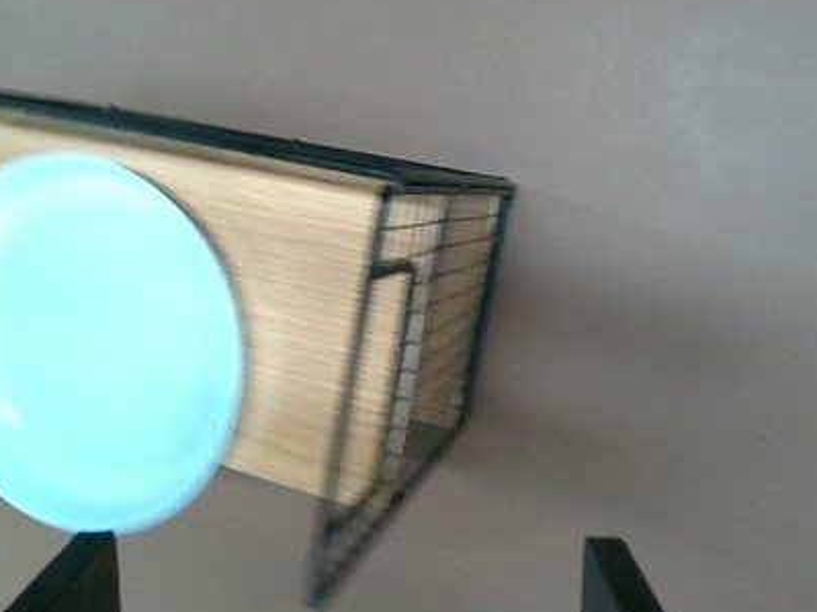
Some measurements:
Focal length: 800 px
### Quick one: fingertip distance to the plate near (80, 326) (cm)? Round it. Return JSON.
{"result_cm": 28}

